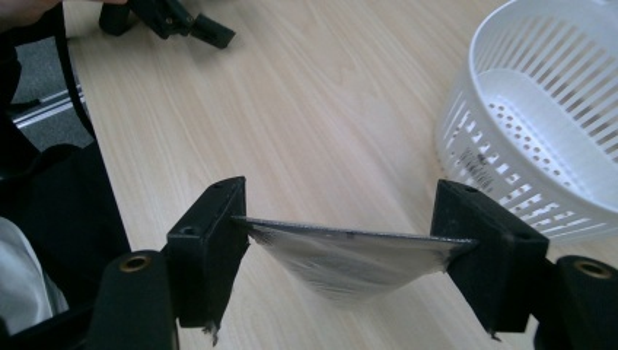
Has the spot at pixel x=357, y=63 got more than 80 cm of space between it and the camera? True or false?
False
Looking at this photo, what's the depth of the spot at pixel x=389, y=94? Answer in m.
0.306 m
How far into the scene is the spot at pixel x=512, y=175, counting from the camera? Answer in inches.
7.3 in
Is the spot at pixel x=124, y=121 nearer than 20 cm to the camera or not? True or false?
False
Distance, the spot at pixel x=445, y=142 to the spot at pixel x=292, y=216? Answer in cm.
13.6 cm
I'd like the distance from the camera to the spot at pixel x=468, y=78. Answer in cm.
19.0 cm
